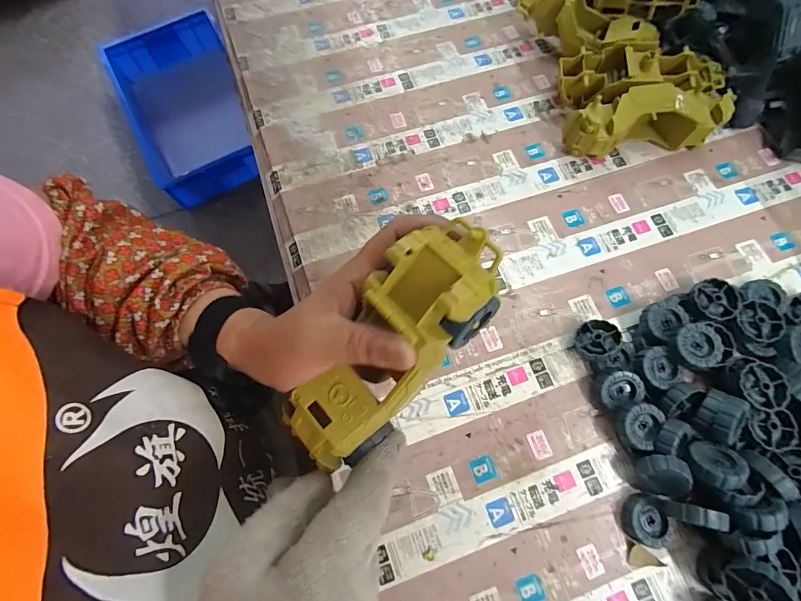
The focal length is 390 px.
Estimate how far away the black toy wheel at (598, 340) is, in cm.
35.9
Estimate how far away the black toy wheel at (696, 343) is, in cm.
33.8
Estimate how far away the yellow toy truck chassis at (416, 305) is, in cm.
22.7
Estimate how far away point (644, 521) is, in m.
0.314
